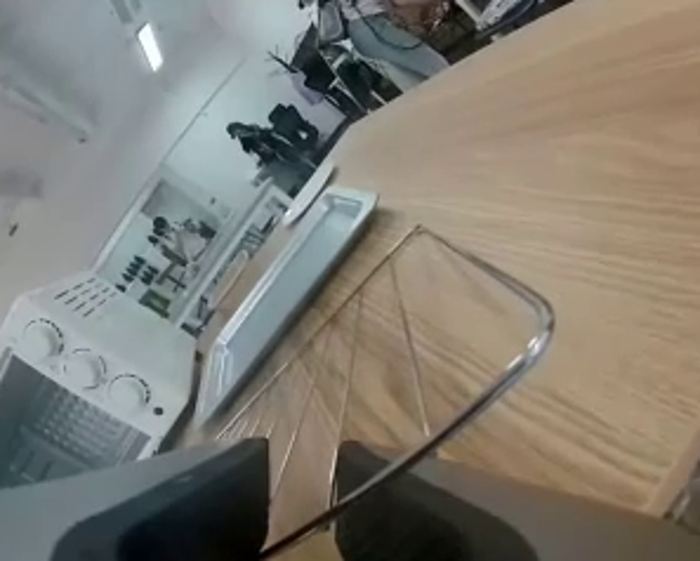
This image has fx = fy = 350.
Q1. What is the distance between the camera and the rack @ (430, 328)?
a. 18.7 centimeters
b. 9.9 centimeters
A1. a

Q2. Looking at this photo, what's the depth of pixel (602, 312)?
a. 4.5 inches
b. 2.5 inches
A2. a

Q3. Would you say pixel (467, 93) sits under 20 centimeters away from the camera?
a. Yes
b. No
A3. b

